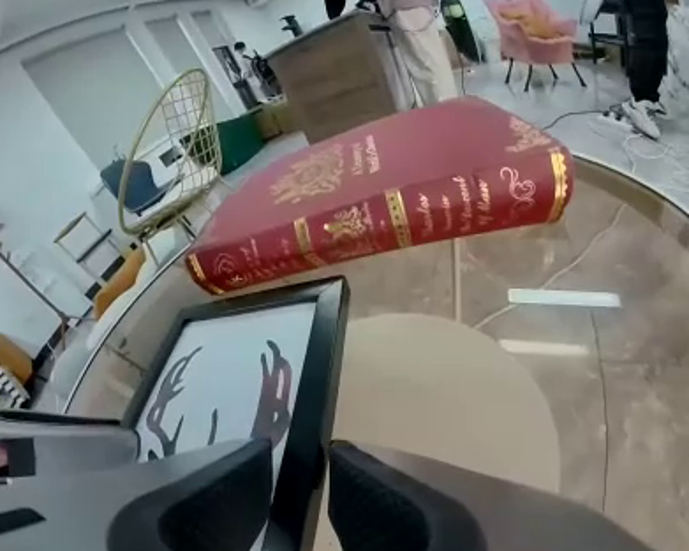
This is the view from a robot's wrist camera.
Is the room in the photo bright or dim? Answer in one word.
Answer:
Bright
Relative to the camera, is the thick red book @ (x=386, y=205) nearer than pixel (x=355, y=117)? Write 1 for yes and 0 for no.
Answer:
1
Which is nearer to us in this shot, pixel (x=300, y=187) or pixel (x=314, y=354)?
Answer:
pixel (x=314, y=354)
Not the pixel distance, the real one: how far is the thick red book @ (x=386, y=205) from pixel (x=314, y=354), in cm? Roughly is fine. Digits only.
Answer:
9
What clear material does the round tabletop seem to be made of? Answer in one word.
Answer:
Glass
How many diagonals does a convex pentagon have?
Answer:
A convex pentagon has five diagonals.
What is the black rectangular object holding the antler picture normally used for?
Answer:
It is a frame used to display and protect a picture.
